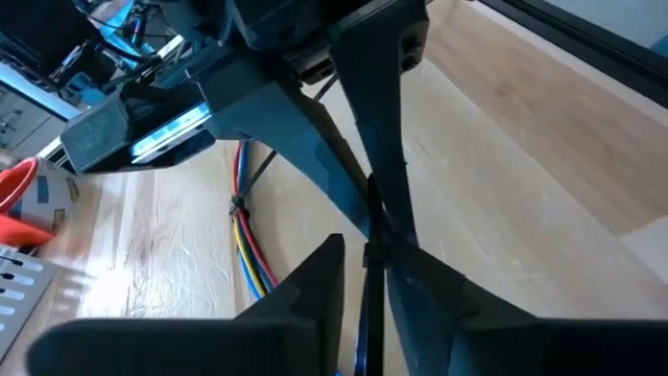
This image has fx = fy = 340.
The range from the camera to the point at (567, 207) is 14 cm.
From where the picture was taken, the point at (561, 121) is about 16 cm away.
The point at (561, 121) lies at a distance from the point at (233, 244) of about 21 cm.
From where the picture was taken, the point at (370, 52) is about 10 cm away.
In this image, the depth of the point at (367, 163) is roughly 22 cm.
Looking through the camera, the point at (455, 215) is about 17 cm away.
Looking through the camera, the point at (622, 302) is about 12 cm away.
